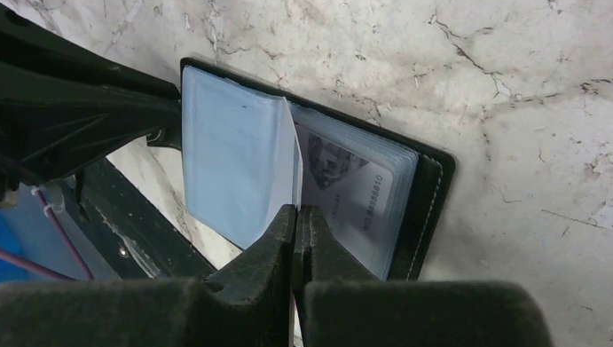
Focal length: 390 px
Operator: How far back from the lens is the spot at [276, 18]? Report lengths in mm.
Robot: 170 millimeters
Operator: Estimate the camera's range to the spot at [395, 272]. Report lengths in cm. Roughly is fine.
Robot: 16 centimeters
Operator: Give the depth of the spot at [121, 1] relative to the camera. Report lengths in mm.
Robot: 248 millimeters
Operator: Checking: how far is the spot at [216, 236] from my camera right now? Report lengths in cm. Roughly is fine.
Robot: 26 centimeters
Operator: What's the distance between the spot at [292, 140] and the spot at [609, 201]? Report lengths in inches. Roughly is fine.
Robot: 4 inches
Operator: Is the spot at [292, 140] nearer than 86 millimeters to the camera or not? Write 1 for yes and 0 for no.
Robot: 0
